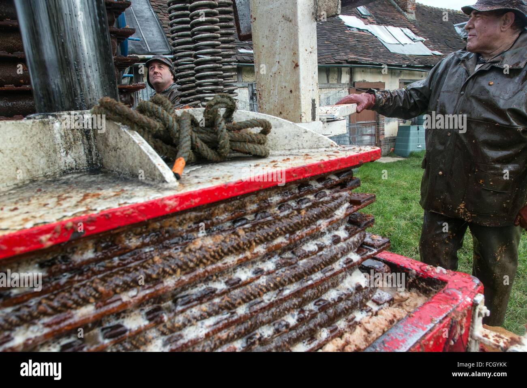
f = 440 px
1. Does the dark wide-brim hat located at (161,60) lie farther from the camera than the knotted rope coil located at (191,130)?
Yes.
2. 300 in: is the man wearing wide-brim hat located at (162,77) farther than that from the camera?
No.
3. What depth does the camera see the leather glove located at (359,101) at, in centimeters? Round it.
209 cm.
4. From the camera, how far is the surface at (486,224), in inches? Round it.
77 in.
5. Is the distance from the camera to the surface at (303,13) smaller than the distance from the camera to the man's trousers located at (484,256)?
Yes.
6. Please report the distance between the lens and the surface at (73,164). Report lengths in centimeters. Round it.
128 cm.
